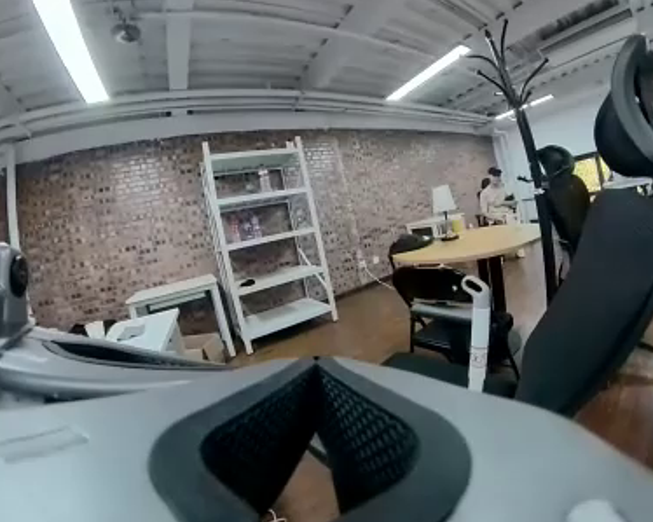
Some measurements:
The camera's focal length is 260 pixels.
Q: Find the depth of the spot at pixel 493,137. Use feet. Roughly is fine.
A: 16
Q: nearer the camera? the spot at pixel 409,364 or the spot at pixel 386,240
A: spot at pixel 409,364
Q: Out of the spot at pixel 404,123 and the spot at pixel 126,131, which is closer in?
A: spot at pixel 126,131
